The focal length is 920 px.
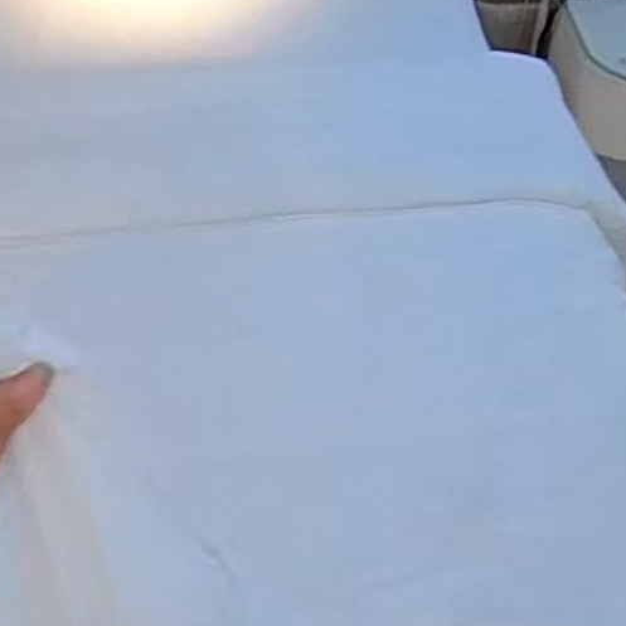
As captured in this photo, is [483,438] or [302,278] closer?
[483,438]

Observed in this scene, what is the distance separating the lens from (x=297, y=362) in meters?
1.115

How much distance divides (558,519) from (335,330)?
0.348 m

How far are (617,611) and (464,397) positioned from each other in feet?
0.913

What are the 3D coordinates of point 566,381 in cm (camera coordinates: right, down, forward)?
(29.0, 7.7, 106.2)

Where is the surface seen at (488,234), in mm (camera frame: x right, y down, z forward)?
(239, -107, 1253)

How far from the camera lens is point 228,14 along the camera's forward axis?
1738mm

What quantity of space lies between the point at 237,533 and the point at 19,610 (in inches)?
25.88

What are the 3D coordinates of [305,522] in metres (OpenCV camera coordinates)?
(-0.008, 0.223, 1.015)

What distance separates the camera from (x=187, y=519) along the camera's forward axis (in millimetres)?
1005

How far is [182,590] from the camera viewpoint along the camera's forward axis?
969 millimetres

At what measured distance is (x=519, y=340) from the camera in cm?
112.1

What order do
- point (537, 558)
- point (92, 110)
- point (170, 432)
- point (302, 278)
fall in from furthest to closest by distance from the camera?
point (92, 110), point (302, 278), point (170, 432), point (537, 558)

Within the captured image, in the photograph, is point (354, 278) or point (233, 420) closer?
point (233, 420)

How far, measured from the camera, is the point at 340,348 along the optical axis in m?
1.130

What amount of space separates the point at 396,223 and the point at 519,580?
20.50 inches

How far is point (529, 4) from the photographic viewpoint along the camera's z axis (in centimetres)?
171.0

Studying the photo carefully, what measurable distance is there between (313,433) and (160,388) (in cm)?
18.2

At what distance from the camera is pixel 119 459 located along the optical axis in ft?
3.346

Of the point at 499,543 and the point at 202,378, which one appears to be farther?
the point at 202,378

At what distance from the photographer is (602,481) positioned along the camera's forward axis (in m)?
0.955

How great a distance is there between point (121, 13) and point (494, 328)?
1.011 meters

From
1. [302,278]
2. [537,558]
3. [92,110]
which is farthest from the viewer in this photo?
[92,110]
